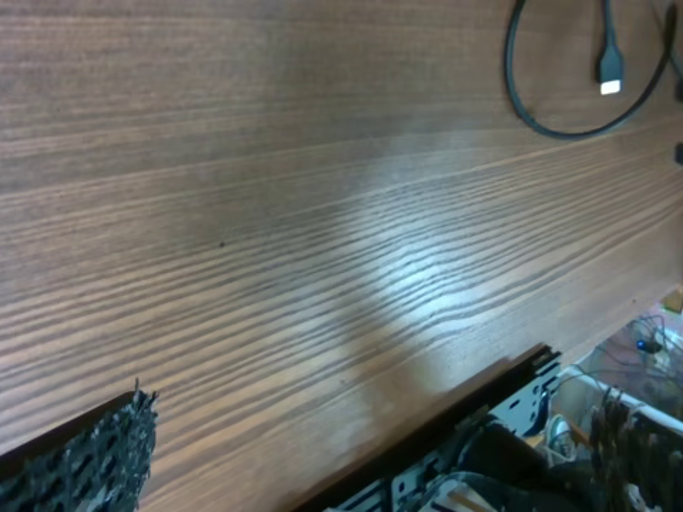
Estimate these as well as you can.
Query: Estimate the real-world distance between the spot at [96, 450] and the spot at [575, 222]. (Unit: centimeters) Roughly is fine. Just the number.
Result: 47
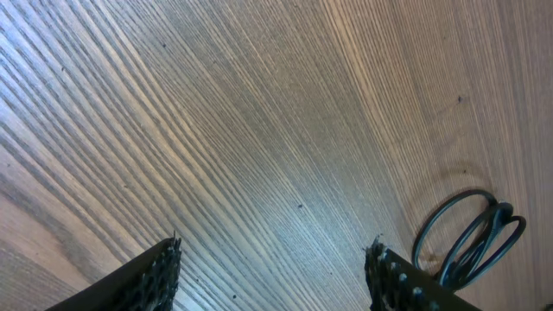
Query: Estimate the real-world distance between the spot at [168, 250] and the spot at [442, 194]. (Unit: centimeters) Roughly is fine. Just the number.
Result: 30
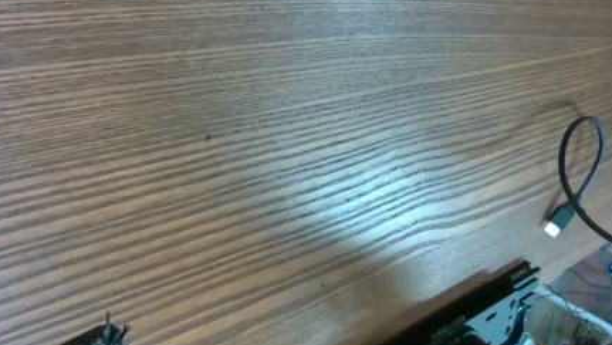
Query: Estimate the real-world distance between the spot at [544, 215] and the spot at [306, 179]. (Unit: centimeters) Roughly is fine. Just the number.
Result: 32
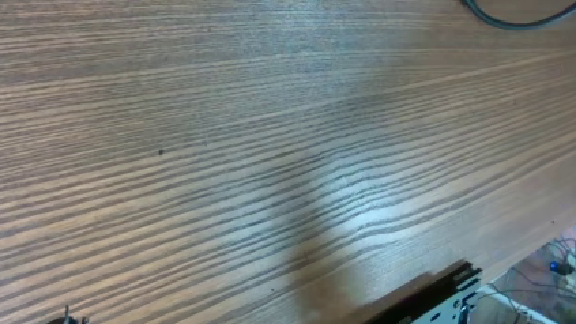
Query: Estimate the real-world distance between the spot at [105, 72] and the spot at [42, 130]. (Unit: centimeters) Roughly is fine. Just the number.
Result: 4
